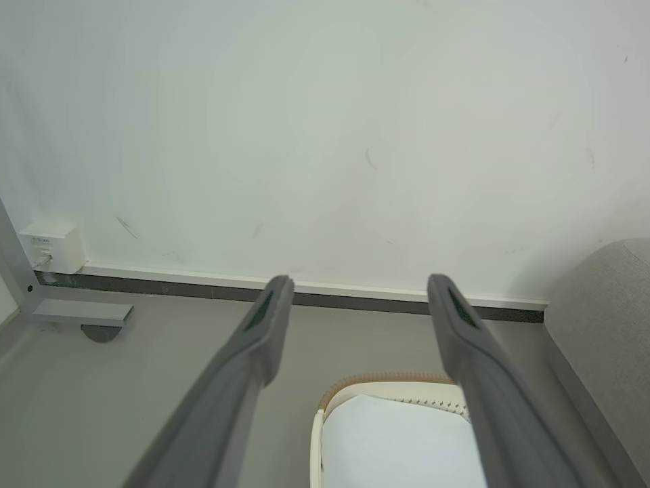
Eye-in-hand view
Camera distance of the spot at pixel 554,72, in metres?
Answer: Looks like 0.531m.
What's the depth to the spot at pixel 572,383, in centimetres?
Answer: Around 57.1cm.
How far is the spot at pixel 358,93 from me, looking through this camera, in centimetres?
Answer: Close to 56.6cm.
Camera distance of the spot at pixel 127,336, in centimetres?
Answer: It's roughly 69.1cm from the lens.
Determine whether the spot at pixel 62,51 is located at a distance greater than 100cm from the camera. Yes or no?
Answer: No.
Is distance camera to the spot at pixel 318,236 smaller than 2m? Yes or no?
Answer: Yes.
